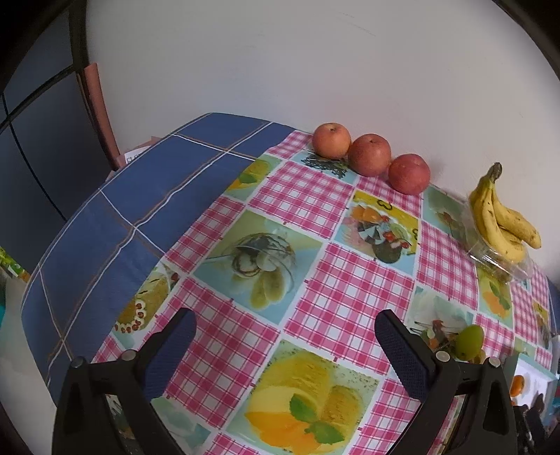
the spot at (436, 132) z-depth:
28cm
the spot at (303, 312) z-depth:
21cm
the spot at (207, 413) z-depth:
15cm
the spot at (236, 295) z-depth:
22cm
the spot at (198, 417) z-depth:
14cm
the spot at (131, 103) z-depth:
60cm
